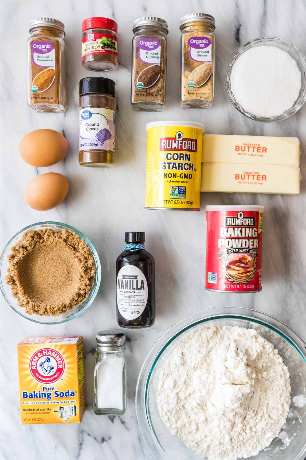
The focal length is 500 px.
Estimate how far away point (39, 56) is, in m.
0.600
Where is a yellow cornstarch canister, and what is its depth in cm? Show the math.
Pixel: (174, 165)
Edges: (171, 209), (175, 121)
Span in the image = √((175 - 171)² + (209 - 121)²) = 88 px
Physical span ≈ 10.2 cm
Depth = focal length · physical span / span in the image = 500 · 10.2 / 88 = 58.0 cm
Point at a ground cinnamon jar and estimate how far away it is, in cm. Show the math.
Pixel: (47, 66)
Edges: (46, 17), (48, 111)
Span in the image = √((48 - 46)² + (111 - 17)²) = 94 px
Physical span ≈ 11.2 cm
Depth = focal length · physical span / span in the image = 500 · 11.2 / 94 = 59.6 cm
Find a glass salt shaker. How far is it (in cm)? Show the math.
Pixel: (110, 374)
Edges: (108, 414), (110, 331)
Span in the image = √((110 - 108)² + (414 - 331)²) = 83 px
Physical span ≈ 10.1 cm
Depth = focal length · physical span / span in the image = 500 · 10.1 / 83 = 60.8 cm
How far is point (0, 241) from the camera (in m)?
0.636
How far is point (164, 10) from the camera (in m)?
0.635
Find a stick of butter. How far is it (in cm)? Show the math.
Pixel: (250, 178)
Edges: (201, 177), (300, 179)
Span in the image = √((300 - 201)² + (179 - 177)²) = 99 px
Physical span ≈ 12.1 cm
Depth = focal length · physical span / span in the image = 500 · 12.1 / 99 = 61.1 cm
